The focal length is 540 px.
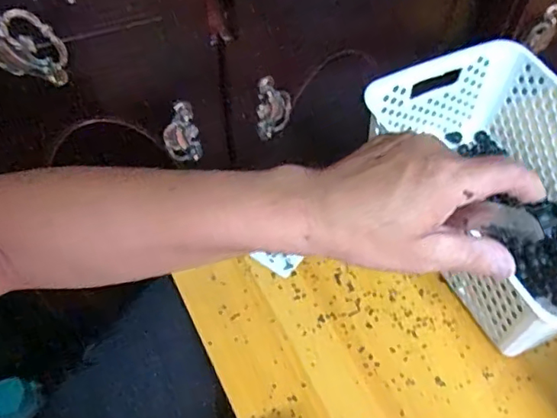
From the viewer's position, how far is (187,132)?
62.0cm

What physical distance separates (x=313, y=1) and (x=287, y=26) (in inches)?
1.40

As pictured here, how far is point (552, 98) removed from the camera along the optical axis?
1.921 feet

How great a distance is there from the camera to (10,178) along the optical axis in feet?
1.177

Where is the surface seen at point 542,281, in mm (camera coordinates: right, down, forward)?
(276, 77, 544)

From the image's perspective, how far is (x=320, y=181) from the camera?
1.061 ft

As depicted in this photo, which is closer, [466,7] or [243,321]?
[243,321]

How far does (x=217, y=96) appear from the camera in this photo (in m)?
0.608

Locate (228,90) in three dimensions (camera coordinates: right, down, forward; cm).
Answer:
(-5.4, -12.6, 61.1)

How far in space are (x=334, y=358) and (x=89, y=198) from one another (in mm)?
278

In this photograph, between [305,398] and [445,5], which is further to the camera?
[445,5]

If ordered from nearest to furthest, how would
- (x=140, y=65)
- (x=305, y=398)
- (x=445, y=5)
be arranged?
(x=305, y=398) < (x=140, y=65) < (x=445, y=5)

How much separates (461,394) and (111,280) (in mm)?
329

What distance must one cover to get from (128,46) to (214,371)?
12.09 inches

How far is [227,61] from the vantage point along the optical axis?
0.584 m

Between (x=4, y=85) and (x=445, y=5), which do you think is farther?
(x=445, y=5)

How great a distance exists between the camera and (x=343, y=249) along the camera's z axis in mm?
317

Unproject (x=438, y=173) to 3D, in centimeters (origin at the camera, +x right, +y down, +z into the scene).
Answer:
(8.9, -1.9, 29.9)

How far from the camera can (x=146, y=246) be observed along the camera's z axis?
346 millimetres

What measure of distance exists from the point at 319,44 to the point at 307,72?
0.120 feet

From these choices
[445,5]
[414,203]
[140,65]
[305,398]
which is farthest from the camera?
[445,5]

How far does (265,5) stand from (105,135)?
209 mm

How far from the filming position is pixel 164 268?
366mm
